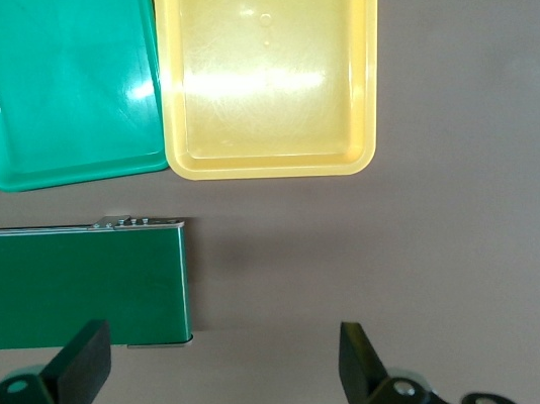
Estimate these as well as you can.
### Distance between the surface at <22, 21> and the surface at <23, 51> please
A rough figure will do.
About 4 cm

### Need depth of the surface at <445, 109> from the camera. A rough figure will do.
About 51 cm

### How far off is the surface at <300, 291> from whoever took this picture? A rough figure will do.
About 56 cm

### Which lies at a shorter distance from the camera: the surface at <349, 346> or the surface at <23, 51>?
The surface at <349, 346>

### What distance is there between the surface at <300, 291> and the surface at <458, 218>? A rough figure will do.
About 24 cm

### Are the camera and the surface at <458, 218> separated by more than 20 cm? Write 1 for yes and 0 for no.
1

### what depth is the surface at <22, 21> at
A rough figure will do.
About 47 cm

